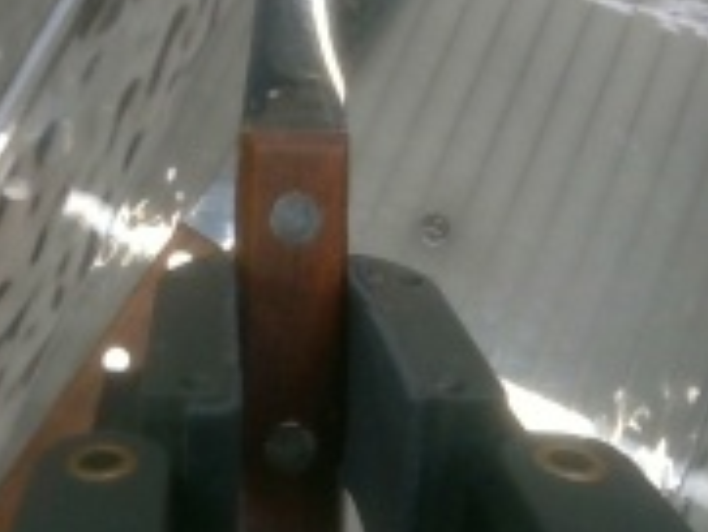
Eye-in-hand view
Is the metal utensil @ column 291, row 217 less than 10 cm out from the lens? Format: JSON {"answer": true}
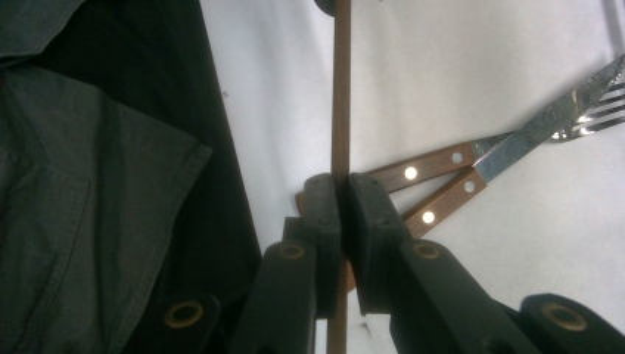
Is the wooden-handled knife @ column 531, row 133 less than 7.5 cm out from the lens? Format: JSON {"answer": false}
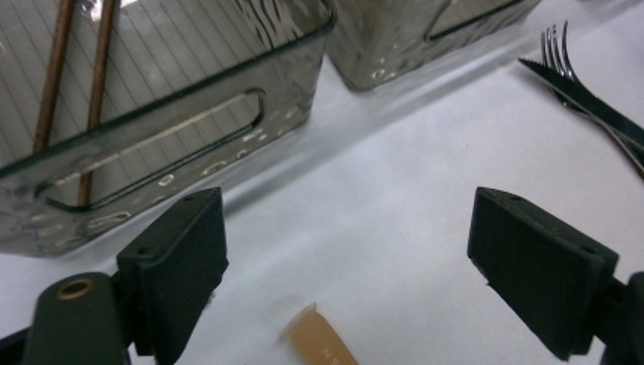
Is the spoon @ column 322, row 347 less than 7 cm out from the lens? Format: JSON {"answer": false}
